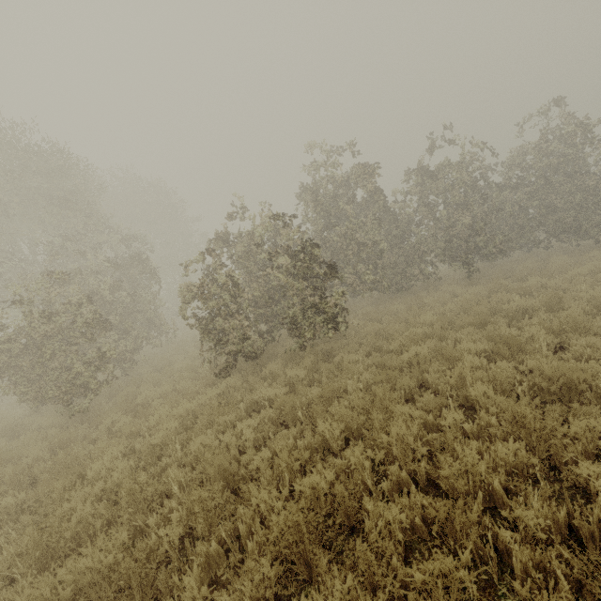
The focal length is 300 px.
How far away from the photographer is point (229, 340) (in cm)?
867

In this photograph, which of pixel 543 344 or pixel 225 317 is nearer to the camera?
pixel 543 344

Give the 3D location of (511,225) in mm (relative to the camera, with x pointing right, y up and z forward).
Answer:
(10737, 3802, 15305)

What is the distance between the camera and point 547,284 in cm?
1040

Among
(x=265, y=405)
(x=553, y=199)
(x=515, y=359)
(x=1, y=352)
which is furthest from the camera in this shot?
(x=553, y=199)

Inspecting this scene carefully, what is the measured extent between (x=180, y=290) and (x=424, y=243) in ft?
36.8

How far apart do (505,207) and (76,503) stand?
59.6ft

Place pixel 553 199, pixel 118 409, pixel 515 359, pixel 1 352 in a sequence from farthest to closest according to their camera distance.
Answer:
pixel 553 199
pixel 1 352
pixel 118 409
pixel 515 359

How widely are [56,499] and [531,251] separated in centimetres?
2097

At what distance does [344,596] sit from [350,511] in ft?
2.91

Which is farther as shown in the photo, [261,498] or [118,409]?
[118,409]

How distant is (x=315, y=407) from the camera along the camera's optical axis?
5.73 m

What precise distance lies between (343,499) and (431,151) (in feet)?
48.8

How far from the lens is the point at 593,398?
453 centimetres

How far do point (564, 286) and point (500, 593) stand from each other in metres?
10.0

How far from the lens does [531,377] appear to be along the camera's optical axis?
5203 millimetres

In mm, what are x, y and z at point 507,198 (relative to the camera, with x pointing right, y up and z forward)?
(9954, 4898, 14445)

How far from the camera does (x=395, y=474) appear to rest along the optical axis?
13.0 ft

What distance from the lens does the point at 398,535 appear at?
9.87 ft

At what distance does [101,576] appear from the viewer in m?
3.51

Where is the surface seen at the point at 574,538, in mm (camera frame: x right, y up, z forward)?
(2669, -2321, 2930)

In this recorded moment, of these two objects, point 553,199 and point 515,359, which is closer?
point 515,359

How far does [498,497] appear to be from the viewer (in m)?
3.34
